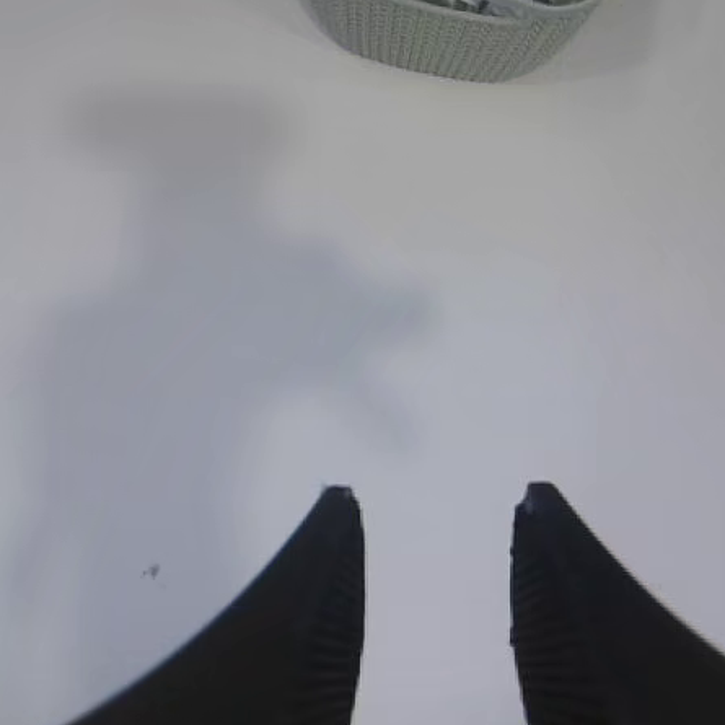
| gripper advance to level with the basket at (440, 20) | 28.4 cm |
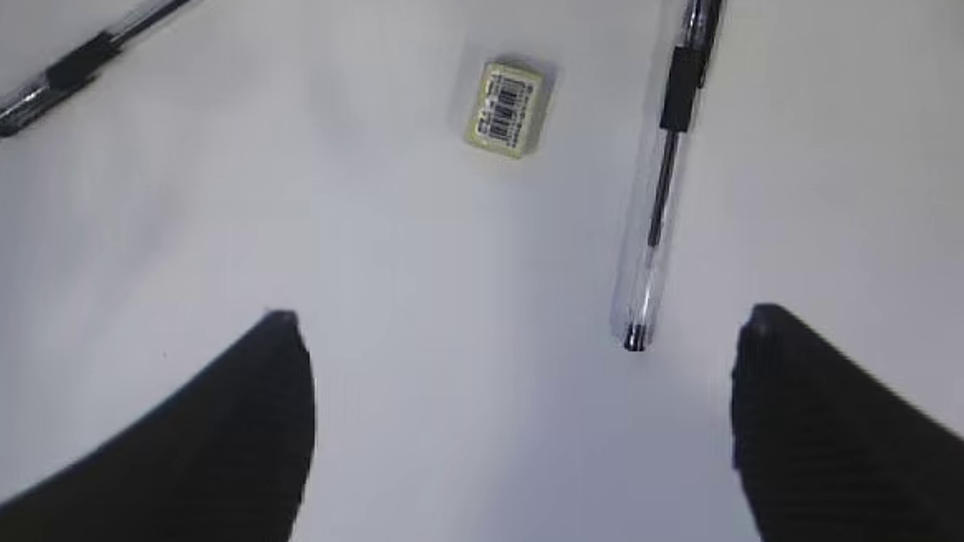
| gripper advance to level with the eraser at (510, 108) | 17.7 cm |
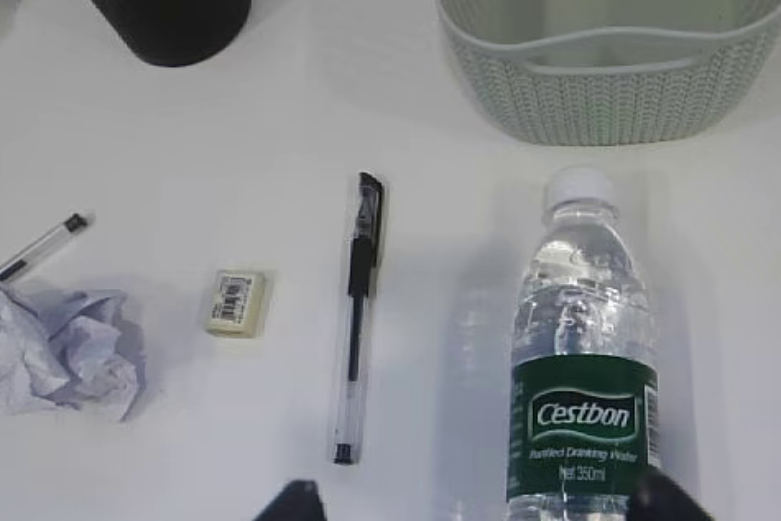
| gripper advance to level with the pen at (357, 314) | 26.2 cm |
